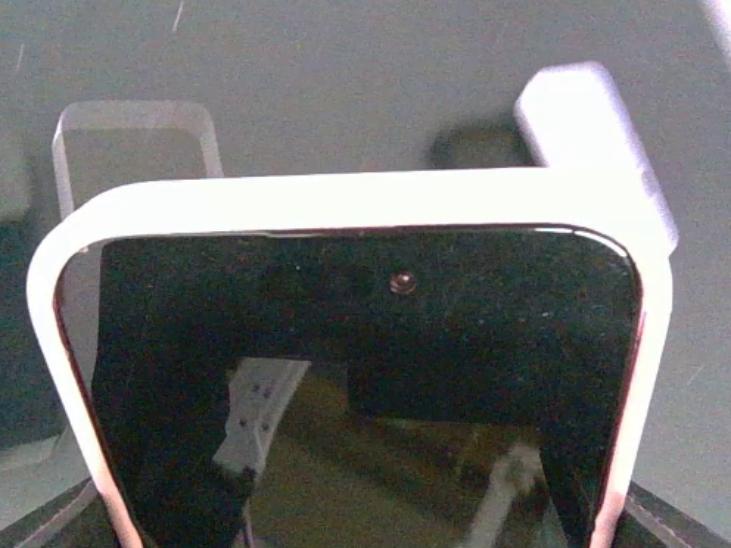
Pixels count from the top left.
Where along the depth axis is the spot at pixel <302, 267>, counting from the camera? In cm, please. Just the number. 7.0
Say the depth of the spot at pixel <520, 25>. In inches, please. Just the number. 17.5
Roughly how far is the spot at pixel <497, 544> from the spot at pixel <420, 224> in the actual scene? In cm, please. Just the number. 5.2
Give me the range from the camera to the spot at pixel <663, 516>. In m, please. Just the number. 0.074
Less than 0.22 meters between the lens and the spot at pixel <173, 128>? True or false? False.
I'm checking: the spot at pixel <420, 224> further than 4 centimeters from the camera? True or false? True.
